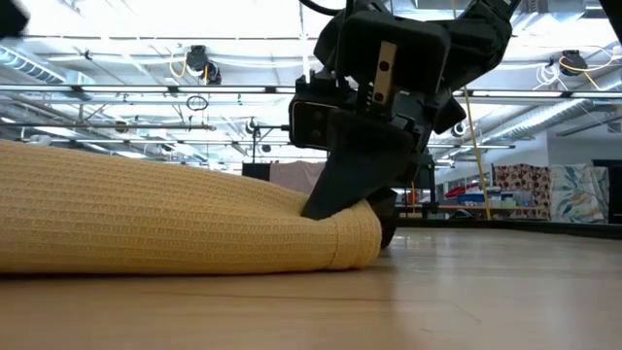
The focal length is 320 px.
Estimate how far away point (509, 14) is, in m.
0.310
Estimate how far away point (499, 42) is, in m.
0.290
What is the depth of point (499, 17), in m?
0.298
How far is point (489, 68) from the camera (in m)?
0.285
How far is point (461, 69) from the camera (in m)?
0.286
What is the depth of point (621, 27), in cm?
37.2
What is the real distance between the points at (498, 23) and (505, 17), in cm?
2.8
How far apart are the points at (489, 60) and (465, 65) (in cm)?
2.3
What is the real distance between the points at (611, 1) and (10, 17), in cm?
60.6
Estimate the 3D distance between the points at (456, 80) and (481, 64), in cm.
2.4
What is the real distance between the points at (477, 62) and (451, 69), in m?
0.022
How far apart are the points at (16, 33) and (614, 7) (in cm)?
60.4
